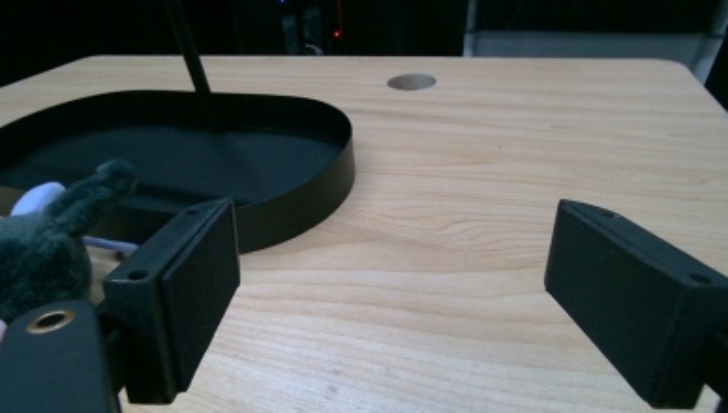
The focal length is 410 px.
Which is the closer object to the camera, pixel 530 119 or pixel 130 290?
pixel 130 290

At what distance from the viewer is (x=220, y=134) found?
13.49 inches

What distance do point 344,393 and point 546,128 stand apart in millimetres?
251

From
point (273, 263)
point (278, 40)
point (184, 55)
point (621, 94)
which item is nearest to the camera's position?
point (273, 263)

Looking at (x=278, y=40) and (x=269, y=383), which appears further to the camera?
(x=278, y=40)

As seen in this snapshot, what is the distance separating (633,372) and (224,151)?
299 millimetres

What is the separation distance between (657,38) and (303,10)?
1207 millimetres

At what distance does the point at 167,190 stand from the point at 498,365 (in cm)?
23.2

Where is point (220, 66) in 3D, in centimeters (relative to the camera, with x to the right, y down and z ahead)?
(-18.8, -18.3, 53.0)

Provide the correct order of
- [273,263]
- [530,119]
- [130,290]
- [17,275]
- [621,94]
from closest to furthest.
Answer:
[130,290]
[17,275]
[273,263]
[530,119]
[621,94]

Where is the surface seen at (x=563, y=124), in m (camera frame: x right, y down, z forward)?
(0.153, -0.062, 0.313)

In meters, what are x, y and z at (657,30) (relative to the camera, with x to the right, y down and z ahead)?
(0.919, -0.550, 1.281)

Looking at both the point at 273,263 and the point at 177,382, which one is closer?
the point at 177,382

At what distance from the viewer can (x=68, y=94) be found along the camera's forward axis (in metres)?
0.49

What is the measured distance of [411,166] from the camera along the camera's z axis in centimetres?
28.0

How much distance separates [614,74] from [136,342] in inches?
17.79

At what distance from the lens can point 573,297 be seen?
9.0 centimetres

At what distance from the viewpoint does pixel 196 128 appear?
0.36 meters

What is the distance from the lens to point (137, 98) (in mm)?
365

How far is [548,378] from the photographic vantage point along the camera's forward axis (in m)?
0.15

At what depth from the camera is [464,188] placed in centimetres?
25.4

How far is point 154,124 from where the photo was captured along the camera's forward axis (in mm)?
370

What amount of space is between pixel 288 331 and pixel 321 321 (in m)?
0.01
